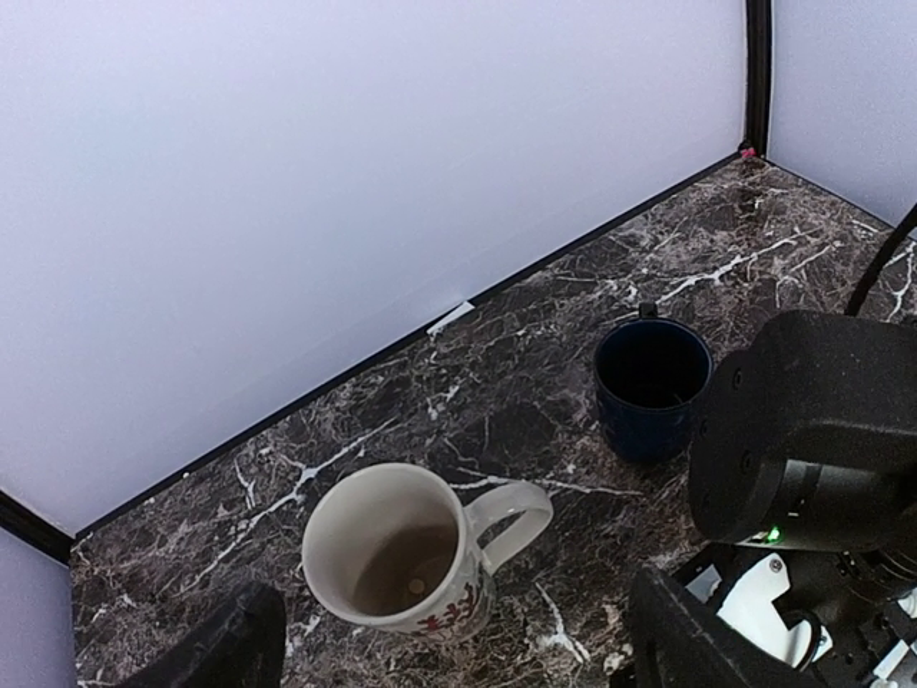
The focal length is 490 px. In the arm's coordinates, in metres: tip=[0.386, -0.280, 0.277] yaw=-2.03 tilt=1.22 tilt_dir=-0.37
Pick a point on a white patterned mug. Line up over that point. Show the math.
White patterned mug: pixel (390, 536)
Where the gripper would land: below the picture
Offset right in the picture ≈ -0.089 m
Offset up in the picture ≈ 0.102 m
Picture right, in the arm's axes = (cos(yaw), sin(yaw)) = (cos(-2.03), sin(-2.03)) = (-0.443, -0.896)
Picture up, in the arm's axes = (-sin(yaw), cos(yaw)) = (0.896, -0.443)
Move = offset right × picture right + offset up × picture up = -0.089 × (-0.443, -0.896) + 0.102 × (0.896, -0.443) = (0.131, 0.035) m
Goal = tip + move = (0.386, -0.280) + (0.131, 0.035) = (0.517, -0.245) m
Length of the move = √(0.131² + 0.035²) = 0.136 m
Lined up before the move (within 0.02 m)? 0.136 ≥ 0.02, so no
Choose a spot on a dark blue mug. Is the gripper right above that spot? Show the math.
Dark blue mug: pixel (654, 364)
Where the gripper would land: below the picture
Offset right in the picture ≈ 0.119 m
Offset up in the picture ≈ 0.231 m
Picture right, in the arm's axes = (cos(yaw), sin(yaw)) = (cos(-2.03), sin(-2.03)) = (-0.443, -0.896)
Picture up, in the arm's axes = (-sin(yaw), cos(yaw)) = (0.896, -0.443)
Move = offset right × picture right + offset up × picture up = 0.119 × (-0.443, -0.896) + 0.231 × (0.896, -0.443) = (0.154, -0.209) m
Goal = tip + move = (0.386, -0.280) + (0.154, -0.209) = (0.540, -0.489) m
Length of the move = √(0.154² + (-0.209)²) = 0.260 m
Lined up (within 0.02 m)? 0.260 ≥ 0.02, so no
